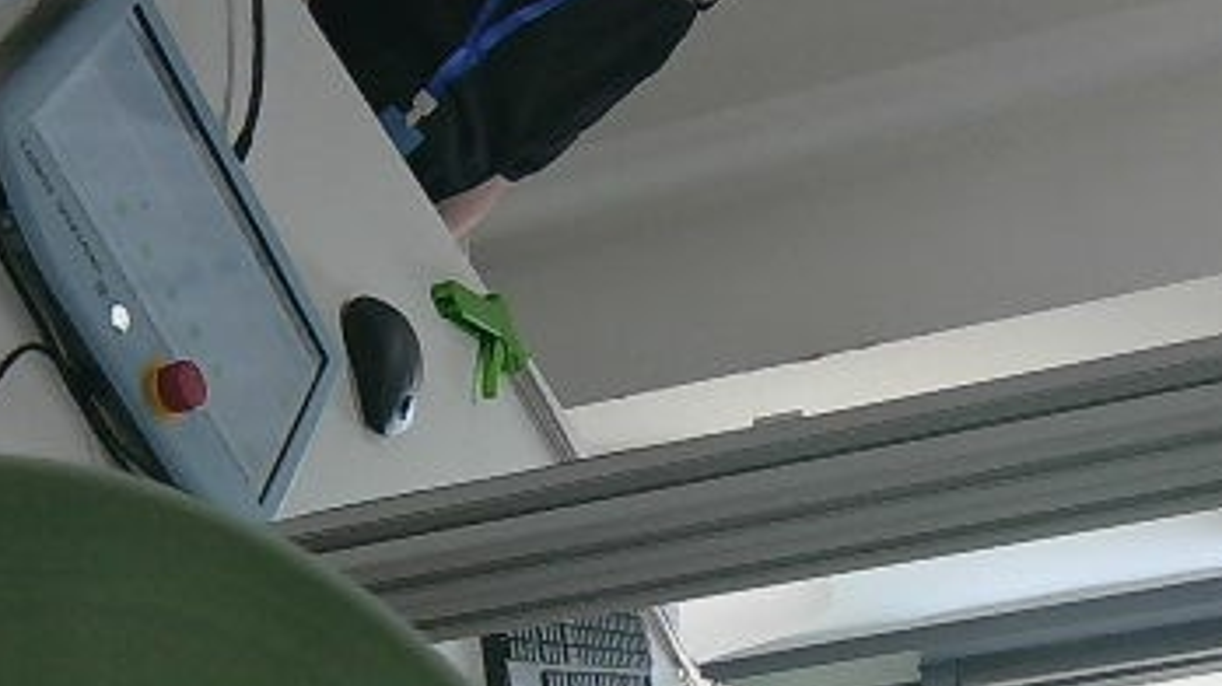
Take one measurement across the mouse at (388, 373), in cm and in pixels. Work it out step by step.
Actual size ≈ 10.0 cm
Edges: (371, 298), (401, 427)
Size in pixels = √((401 − 371)² + (427 − 298)²) = 132 px
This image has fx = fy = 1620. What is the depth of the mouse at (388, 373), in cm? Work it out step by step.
Distance from the camera = focal length × actual size ÷ size in pixels = 1620 × 10.0 ÷ 132 = 122.7 cm
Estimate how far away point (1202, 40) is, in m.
2.420
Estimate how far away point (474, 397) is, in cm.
145.6
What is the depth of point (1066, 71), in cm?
247.9
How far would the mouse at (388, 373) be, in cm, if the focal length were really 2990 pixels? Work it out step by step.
Distance from the camera = focal length × actual size ÷ size in pixels = 2990 × 10.0 ÷ 132 = 226.5 cm
